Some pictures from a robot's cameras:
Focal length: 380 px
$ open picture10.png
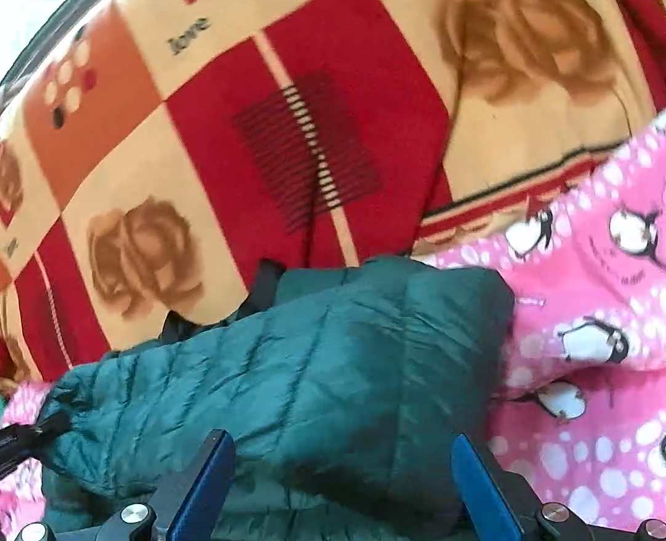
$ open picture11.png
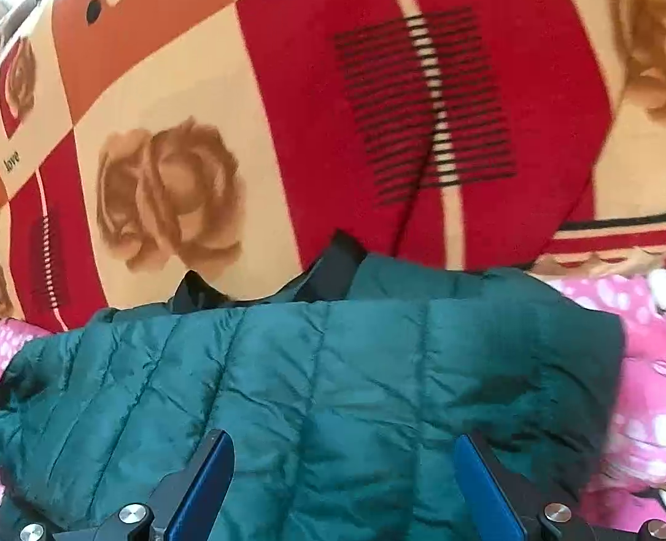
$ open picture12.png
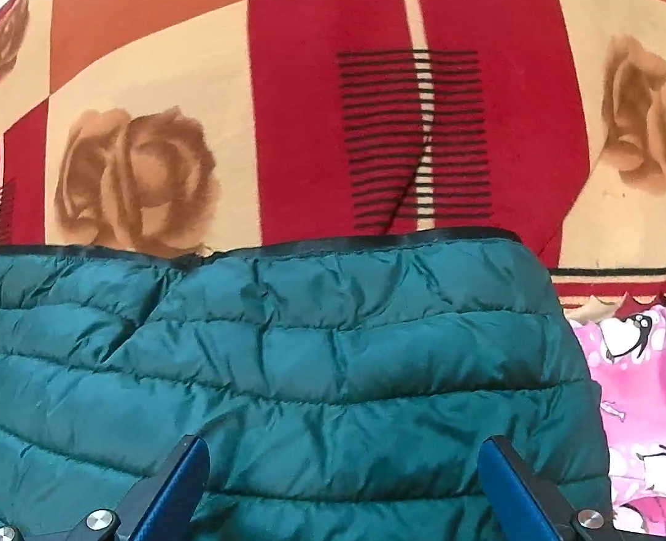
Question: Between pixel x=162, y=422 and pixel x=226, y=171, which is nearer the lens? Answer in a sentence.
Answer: For pixel x=226, y=171 versus pixel x=162, y=422, closer to the camera is pixel x=162, y=422.

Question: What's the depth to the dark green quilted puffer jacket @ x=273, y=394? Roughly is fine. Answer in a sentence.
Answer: The depth of the dark green quilted puffer jacket @ x=273, y=394 is 6 inches.

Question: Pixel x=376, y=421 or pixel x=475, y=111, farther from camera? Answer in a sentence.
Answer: Ranking pixel x=376, y=421 and pixel x=475, y=111 by depth, the farther comes out as pixel x=475, y=111.

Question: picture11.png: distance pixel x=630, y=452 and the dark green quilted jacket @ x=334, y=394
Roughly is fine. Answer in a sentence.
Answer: Between pixel x=630, y=452 and the dark green quilted jacket @ x=334, y=394, the distance is 7 inches.

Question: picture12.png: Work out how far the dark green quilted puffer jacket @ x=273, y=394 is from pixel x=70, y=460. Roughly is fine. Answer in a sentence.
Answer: The dark green quilted puffer jacket @ x=273, y=394 and pixel x=70, y=460 sit about 4 inches from each other.

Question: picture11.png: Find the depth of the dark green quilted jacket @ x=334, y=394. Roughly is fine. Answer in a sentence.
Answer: In camera coordinates, the dark green quilted jacket @ x=334, y=394 has a depth of 6 inches.

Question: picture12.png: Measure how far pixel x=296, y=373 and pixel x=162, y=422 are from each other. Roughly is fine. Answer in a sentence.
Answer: Pixel x=162, y=422 lies at a distance from pixel x=296, y=373 of about 2 inches.

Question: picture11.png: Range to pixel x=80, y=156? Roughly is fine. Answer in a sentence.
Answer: Measured from the camera, pixel x=80, y=156 is 15 inches away.

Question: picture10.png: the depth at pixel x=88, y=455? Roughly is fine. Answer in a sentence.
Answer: The camera is separated from pixel x=88, y=455 by 9 inches.

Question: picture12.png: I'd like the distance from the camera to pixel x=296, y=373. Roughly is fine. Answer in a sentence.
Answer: In camera coordinates, pixel x=296, y=373 has a depth of 6 inches.

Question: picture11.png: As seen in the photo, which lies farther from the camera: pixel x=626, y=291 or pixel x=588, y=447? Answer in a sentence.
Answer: Of the two, pixel x=626, y=291 and pixel x=588, y=447, the farther is pixel x=626, y=291.

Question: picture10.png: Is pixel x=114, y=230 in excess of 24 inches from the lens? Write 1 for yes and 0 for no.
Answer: 0

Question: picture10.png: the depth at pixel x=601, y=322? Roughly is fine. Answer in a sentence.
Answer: The depth at pixel x=601, y=322 is 9 inches.

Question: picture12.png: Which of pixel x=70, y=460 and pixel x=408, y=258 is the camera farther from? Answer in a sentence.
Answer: Comparing how far pixel x=70, y=460 and pixel x=408, y=258 are from the camera, the farther is pixel x=408, y=258.

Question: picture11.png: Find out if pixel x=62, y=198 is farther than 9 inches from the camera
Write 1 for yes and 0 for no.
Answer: 1

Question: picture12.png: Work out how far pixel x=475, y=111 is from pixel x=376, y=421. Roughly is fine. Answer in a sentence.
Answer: The distance separating pixel x=475, y=111 and pixel x=376, y=421 is roughly 9 inches.

